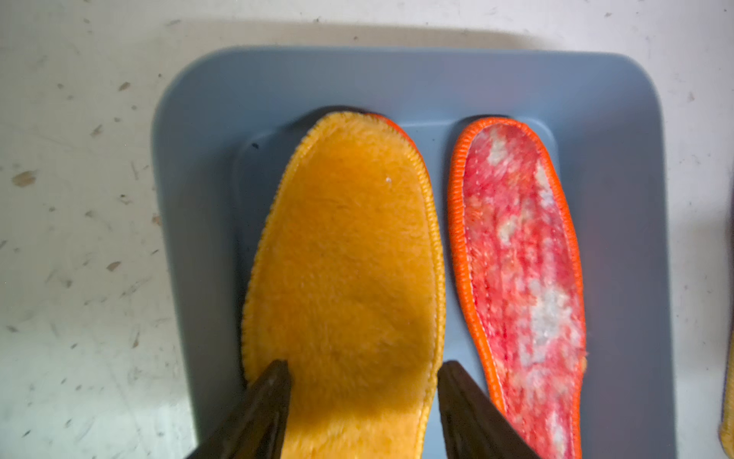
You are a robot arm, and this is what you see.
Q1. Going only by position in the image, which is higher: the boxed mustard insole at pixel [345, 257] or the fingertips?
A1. The boxed mustard insole at pixel [345, 257] is higher in the image.

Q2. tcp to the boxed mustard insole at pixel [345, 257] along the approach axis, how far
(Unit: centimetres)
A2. About 2.5 cm along the axis.

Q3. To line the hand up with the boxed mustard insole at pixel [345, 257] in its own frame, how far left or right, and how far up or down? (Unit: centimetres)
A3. Go 0.8 cm left and 3.1 cm up.

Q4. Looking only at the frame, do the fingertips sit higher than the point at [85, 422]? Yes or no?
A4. Yes.

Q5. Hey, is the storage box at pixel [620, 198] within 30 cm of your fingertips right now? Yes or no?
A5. Yes

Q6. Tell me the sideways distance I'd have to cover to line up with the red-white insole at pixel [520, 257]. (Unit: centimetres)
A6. Approximately 7.4 cm right.

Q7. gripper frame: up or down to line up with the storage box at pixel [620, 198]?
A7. It's up in the gripper's frame.

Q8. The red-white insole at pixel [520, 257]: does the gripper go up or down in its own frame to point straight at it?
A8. The gripper should go up.

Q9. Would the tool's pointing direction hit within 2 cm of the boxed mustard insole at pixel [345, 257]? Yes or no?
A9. No

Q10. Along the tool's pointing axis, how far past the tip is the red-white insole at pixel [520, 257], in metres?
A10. About 0.041 m, forward only.

